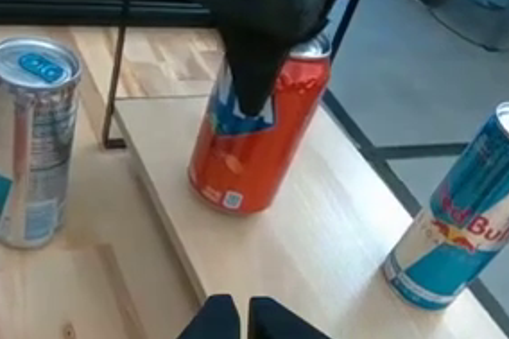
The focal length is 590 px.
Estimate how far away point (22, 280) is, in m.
0.387
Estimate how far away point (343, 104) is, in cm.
236.1
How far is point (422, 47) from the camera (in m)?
2.933
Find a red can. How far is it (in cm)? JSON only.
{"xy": [244, 144], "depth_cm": 36.9}
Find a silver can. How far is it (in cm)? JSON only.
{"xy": [33, 69], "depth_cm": 32.6}
